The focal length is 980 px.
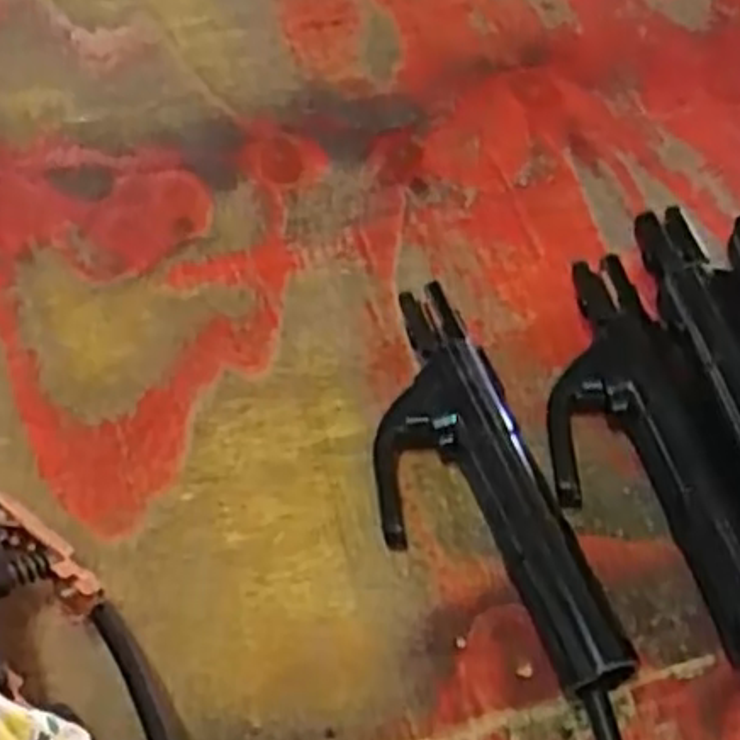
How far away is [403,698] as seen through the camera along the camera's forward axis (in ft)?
1.20

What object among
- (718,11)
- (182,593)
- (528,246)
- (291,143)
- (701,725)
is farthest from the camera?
(718,11)

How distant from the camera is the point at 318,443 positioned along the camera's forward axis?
1.413 ft

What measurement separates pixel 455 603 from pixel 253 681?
8.3 centimetres

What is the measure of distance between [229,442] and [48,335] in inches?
4.22

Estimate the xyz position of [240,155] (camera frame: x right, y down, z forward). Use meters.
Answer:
(-0.071, -0.119, 0.544)

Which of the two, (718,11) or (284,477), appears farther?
(718,11)

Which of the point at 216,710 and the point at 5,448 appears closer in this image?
the point at 216,710

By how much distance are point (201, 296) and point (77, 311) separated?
0.06 metres

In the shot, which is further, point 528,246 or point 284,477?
point 528,246

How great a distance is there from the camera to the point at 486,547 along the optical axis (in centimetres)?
40.3

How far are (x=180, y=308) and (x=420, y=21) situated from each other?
0.845ft

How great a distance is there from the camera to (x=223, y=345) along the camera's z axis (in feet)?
1.53

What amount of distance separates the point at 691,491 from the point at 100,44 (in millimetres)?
438

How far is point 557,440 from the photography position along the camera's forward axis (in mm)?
424

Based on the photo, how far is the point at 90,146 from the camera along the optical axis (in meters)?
0.56

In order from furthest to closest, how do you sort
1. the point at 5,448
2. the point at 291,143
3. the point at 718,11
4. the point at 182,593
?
1. the point at 718,11
2. the point at 291,143
3. the point at 5,448
4. the point at 182,593

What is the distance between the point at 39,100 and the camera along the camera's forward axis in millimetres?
585

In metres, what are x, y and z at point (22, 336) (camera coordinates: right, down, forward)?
(-0.161, -0.016, 0.467)

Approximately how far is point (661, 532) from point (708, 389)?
6.2cm

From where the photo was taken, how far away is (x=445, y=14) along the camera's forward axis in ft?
2.03

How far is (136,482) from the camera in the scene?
42.1cm

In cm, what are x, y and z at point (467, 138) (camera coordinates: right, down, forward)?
(5.6, -13.1, 55.1)
